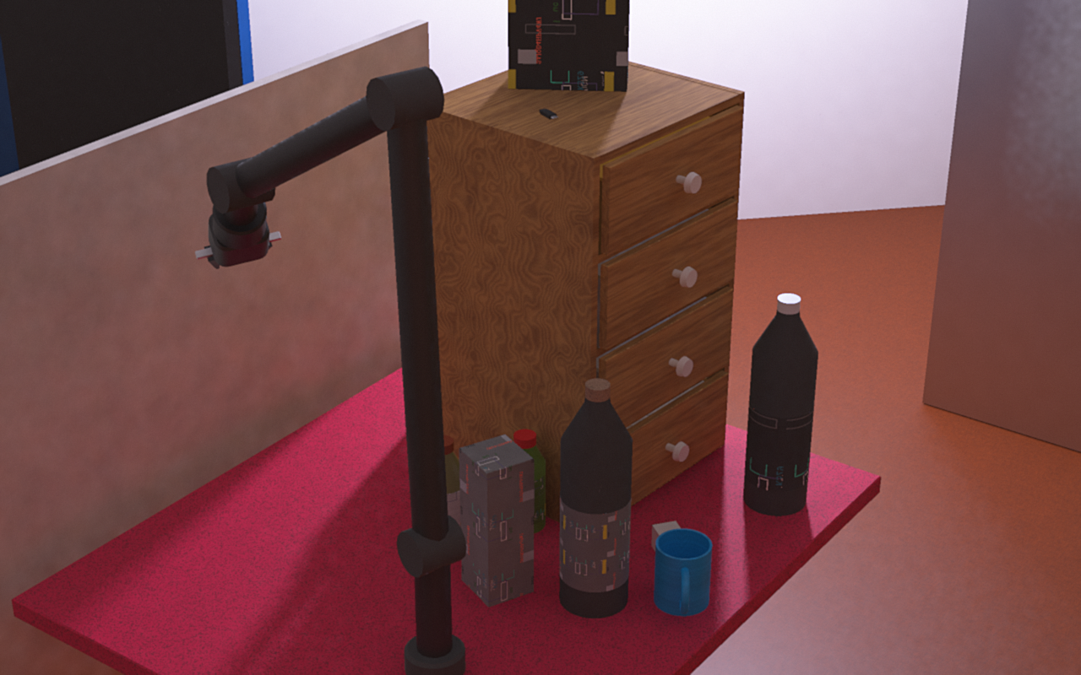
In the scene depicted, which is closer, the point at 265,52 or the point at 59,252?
the point at 59,252

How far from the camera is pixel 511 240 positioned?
7.586 ft

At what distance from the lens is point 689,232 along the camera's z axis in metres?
2.36

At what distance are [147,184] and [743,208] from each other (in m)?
3.10

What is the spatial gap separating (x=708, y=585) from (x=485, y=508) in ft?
0.99

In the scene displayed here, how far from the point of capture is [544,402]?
237.9cm

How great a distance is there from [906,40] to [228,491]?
3.17 meters

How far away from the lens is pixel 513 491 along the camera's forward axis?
2212 millimetres

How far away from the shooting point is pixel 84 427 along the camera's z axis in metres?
2.38

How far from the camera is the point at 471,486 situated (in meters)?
2.23

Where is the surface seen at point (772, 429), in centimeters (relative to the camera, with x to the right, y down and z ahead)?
(31.0, 12.4, 240.1)

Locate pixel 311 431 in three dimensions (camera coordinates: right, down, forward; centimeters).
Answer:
(-34.1, 14.0, 266.3)

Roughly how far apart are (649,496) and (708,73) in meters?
2.73

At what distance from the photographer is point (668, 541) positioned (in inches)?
89.65

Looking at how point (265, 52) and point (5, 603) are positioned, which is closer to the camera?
point (5, 603)

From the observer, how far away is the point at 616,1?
232.7cm

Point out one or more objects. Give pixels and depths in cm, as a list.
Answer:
- bottle (780,413): 238.6 cm
